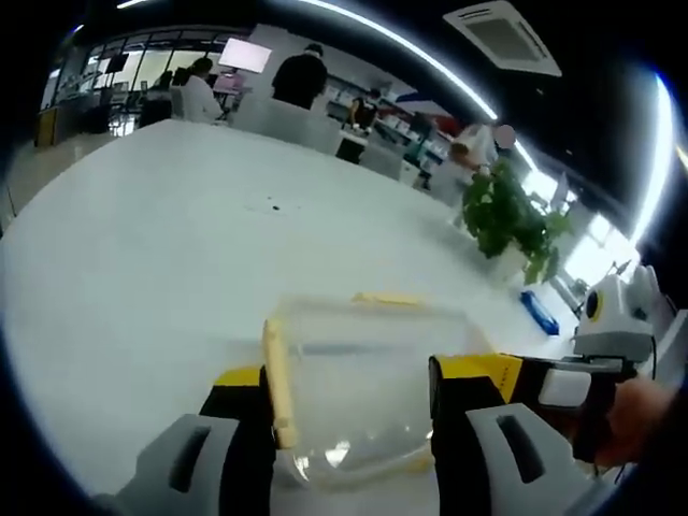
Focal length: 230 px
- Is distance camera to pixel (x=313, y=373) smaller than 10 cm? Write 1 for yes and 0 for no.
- 0
